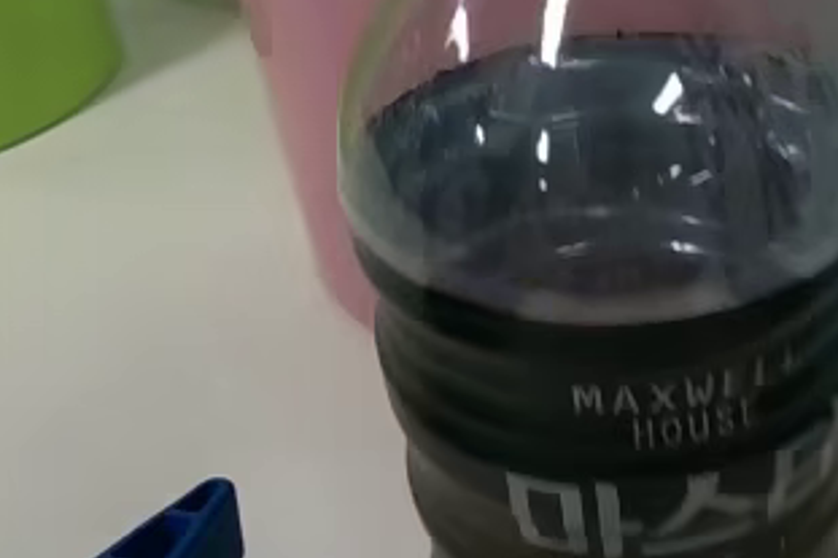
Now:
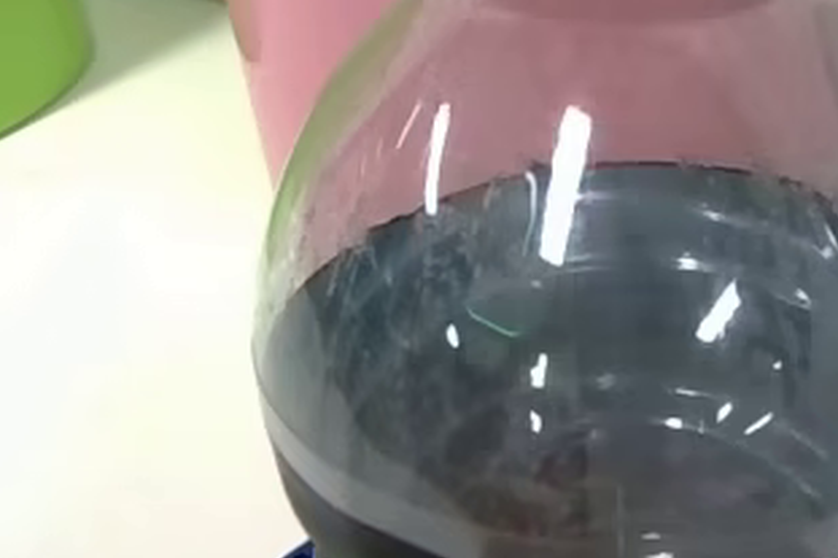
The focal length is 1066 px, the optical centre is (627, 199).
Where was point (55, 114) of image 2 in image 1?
[91, 111]
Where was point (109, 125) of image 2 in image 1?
[139, 117]
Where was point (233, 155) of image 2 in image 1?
[249, 136]
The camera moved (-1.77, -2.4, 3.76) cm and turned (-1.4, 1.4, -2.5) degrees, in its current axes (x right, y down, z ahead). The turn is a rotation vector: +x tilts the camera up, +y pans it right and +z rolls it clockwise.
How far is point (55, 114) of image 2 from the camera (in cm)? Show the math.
Same point in image 1: (91, 111)
Lens distortion: small
With the camera's turn undone = (91, 111) rotated by (1.4, -1.4, 2.5) degrees = (62, 59)
Shift in y = 59 − 114 = -55 px
Pixels from centre = 59 − 199 = -140 px
Depth = (focal length × move down − pixels from centre × move ahead) / shift = (1066 × (-2.4) − (-140) × 3.76) / (-55) = (-2558.4 − (-526.4)) / (-55) = -2032 / (-55) = 36.9 cm
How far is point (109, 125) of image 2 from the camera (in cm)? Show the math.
Same point in image 1: (139, 117)
Lens distortion: small
With the camera's turn undone = (139, 117) rotated by (1.4, -1.4, 2.5) degrees = (111, 68)
Shift in y = 68 − 125 = -57 px
Pixels from centre = 68 − 199 = -131 px
Depth = (focal length × move down − pixels from centre × move ahead) / shift = (1066 × (-2.4) − (-131) × 3.76) / (-57) = (-2558.4 − (-492.56)) / (-57) = -2065.84 / (-57) = 36.2 cm
